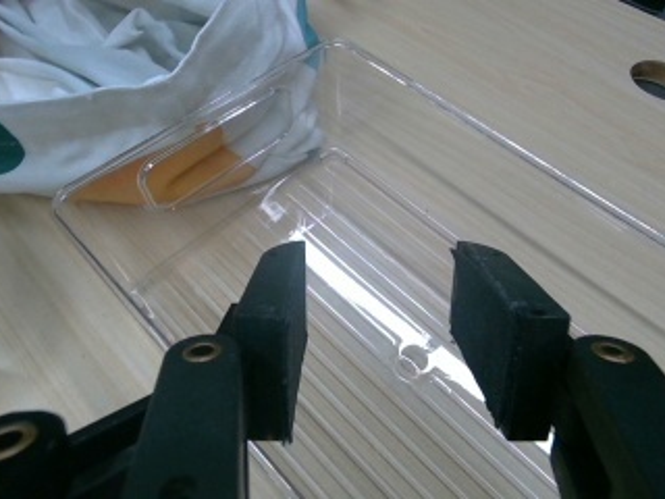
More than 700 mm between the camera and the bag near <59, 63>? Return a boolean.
False
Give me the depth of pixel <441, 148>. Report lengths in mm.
Approx. 293 mm
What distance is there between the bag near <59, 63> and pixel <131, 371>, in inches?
Approx. 8.4 in
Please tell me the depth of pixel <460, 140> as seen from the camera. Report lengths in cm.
Approx. 29.8 cm
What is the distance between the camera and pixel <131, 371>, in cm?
Approx. 21.3 cm
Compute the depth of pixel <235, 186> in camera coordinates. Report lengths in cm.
Approx. 26.5 cm
